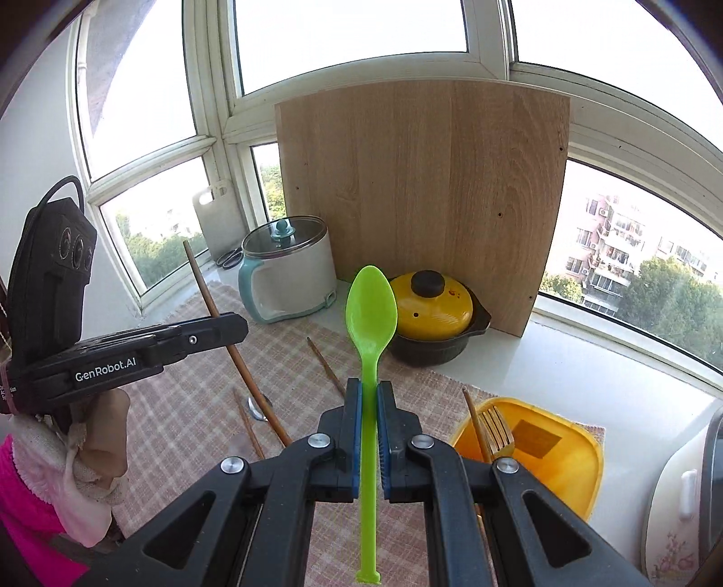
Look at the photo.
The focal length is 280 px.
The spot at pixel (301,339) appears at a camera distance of 0.497 m.
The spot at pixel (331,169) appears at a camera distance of 0.483 m.
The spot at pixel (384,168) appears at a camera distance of 0.427 m.
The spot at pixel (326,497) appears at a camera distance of 0.066 m.
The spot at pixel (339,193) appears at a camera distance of 0.506 m.
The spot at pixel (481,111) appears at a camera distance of 0.290 m.
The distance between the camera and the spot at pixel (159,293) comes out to 0.661 m.
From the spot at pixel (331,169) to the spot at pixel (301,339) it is 0.329 m.
